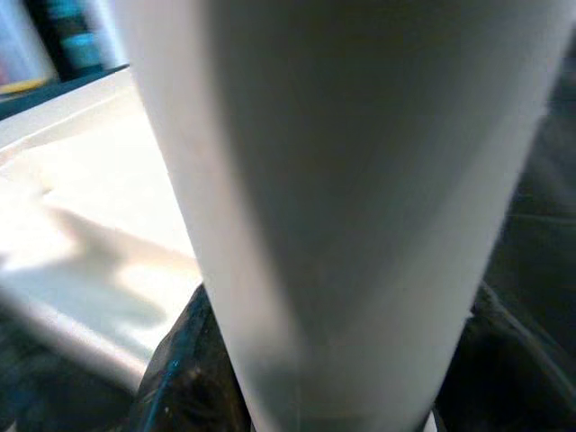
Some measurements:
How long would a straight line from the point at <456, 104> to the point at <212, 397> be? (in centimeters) 5.5 cm.
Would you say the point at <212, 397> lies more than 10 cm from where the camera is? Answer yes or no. No.
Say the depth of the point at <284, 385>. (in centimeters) 5.8 cm.
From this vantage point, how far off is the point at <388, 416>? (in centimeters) 5.9 cm.
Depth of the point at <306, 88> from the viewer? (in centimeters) 4.3 cm.
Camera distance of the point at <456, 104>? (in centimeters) 4.4 cm.
